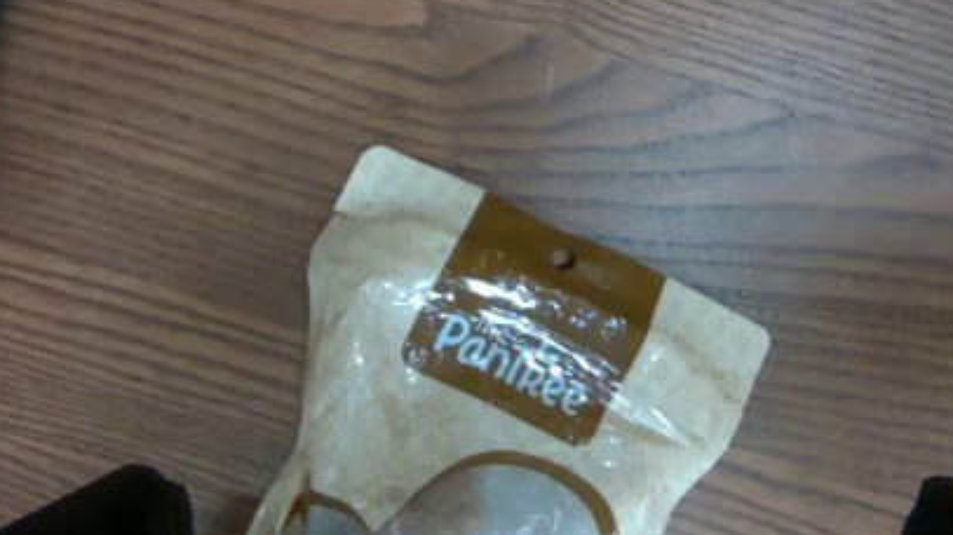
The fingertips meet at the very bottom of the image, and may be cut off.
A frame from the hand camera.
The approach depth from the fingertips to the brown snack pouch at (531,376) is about 135 mm.
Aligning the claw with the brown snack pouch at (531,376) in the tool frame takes 2 mm to the left and 78 mm down.
